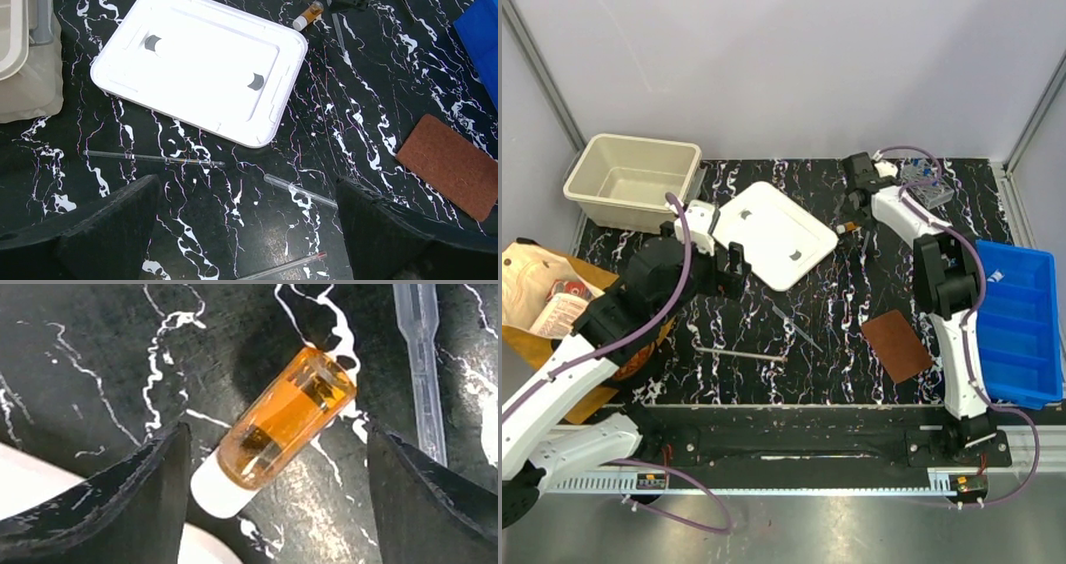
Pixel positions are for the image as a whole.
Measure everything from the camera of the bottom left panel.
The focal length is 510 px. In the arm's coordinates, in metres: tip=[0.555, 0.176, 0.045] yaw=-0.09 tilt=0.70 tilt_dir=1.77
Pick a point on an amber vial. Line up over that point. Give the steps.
Amber vial: pixel (279, 426)
Spot straight below the gripper: (291, 425)
Gap right in the image: about -0.004 m
Gap up in the image: about 0.001 m
Image right, in the arm's axes = (cos(yaw), sin(yaw)) = (cos(-0.09), sin(-0.09)) = (0.996, -0.090)
Image up, in the arm's axes = (-sin(yaw), cos(yaw)) = (0.090, 0.996)
Move = gap right * image right + gap up * image up = -0.004 * (0.996, -0.090) + 0.001 * (0.090, 0.996) = (-0.004, 0.001) m
Target = tip + move = (0.555, 0.176) + (-0.004, 0.001) = (0.551, 0.177) m
Length of the move = sqrt((-0.004)^2 + 0.001^2) = 0.004 m
Lined up already (within 0.02 m)? 0.004 < 0.02, so yes
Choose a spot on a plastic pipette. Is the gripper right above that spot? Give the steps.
Plastic pipette: pixel (418, 318)
Spot straight below the gripper: (291, 425)
Gap right in the image: about 0.037 m
Gap up in the image: about 0.033 m
Image right, in the arm's axes = (cos(yaw), sin(yaw)) = (cos(-0.09), sin(-0.09)) = (0.996, -0.090)
Image up, in the arm's axes = (-sin(yaw), cos(yaw)) = (0.090, 0.996)
Move = gap right * image right + gap up * image up = 0.037 * (0.996, -0.090) + 0.033 * (0.090, 0.996) = (0.040, 0.030) m
Target = tip + move = (0.555, 0.176) + (0.040, 0.030) = (0.595, 0.206) m
Length of the move = sqrt(0.040^2 + 0.030^2) = 0.050 m
Lined up (within 0.02 m)? 0.050 >= 0.02, so no
